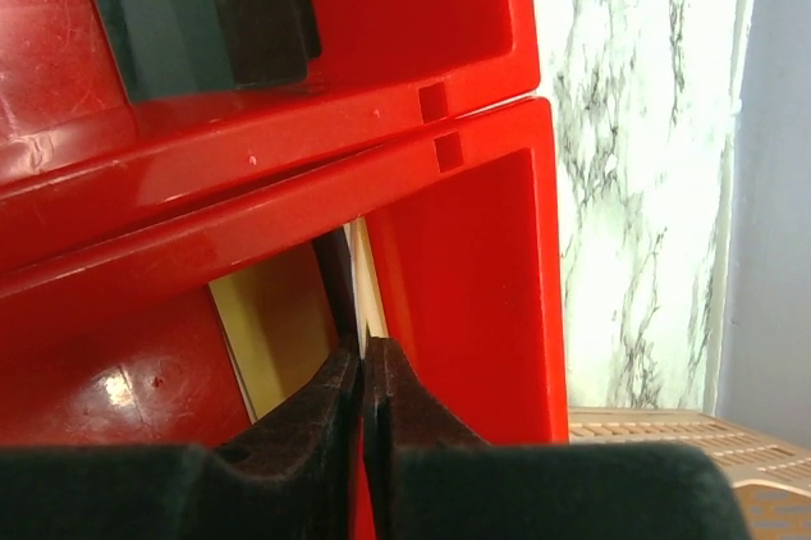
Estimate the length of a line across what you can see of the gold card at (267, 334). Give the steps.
Real size ~ 3.4 cm
Opposite edges: (229, 347), (331, 315)
Size in the image = sqrt((331 - 229)**2 + (347 - 315)**2) = 107 px
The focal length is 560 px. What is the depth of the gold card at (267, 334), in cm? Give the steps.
Distance = focal length * real size / size in the image = 560 * 3.4 / 107 = 17.8 cm
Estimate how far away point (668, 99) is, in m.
0.32
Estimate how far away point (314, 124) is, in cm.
9.3
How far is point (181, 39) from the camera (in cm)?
14.5
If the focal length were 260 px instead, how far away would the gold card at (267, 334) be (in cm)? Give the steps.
Distance = focal length * real size / size in the image = 260 * 3.4 / 107 = 8.3 cm
